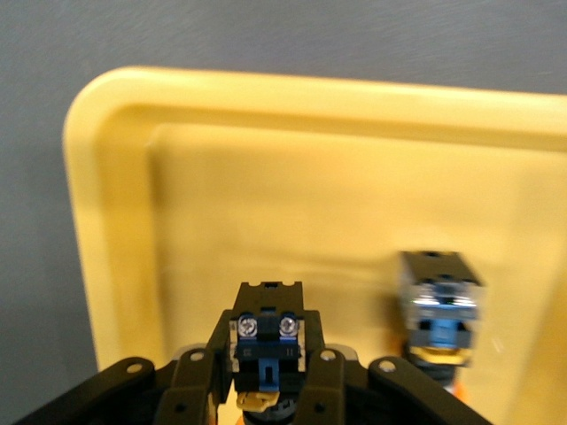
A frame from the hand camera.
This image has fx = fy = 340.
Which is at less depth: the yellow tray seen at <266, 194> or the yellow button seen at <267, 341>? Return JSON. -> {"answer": "yellow button"}
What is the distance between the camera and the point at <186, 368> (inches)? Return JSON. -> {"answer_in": 4.4}
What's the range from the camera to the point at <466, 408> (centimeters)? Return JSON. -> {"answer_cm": 9.0}
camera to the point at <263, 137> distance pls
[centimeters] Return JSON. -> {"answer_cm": 17.3}
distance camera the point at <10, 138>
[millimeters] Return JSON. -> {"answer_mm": 187}
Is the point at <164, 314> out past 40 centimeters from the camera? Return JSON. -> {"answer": false}
